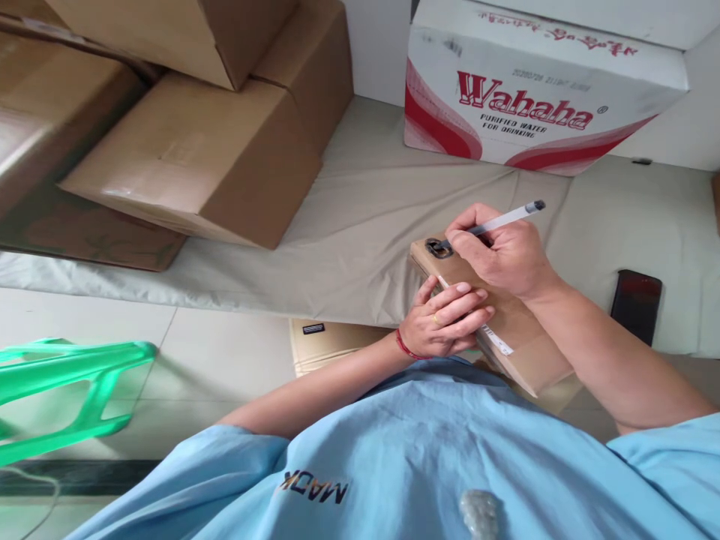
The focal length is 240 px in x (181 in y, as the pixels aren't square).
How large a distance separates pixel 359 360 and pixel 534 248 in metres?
0.268

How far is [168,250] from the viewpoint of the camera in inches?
15.86

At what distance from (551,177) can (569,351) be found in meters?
0.416

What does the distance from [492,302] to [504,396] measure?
0.621 feet

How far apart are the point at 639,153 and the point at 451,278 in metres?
0.577

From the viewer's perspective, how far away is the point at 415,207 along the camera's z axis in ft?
1.259

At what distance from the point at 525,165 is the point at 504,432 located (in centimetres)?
52.3

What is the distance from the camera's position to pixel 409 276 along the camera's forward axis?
358mm

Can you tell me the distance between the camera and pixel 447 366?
379 millimetres

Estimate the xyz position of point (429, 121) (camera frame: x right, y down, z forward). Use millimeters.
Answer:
(104, -300, 348)

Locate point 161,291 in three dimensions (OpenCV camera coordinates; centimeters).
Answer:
(-24.9, 3.8, 41.2)

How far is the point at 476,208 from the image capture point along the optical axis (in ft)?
0.595

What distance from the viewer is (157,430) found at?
95.3 cm

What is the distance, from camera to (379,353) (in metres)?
0.311

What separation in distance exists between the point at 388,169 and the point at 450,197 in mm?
122

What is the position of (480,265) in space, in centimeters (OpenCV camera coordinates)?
(9.7, -0.6, 17.5)

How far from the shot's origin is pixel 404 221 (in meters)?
0.380

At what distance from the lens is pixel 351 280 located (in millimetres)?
371
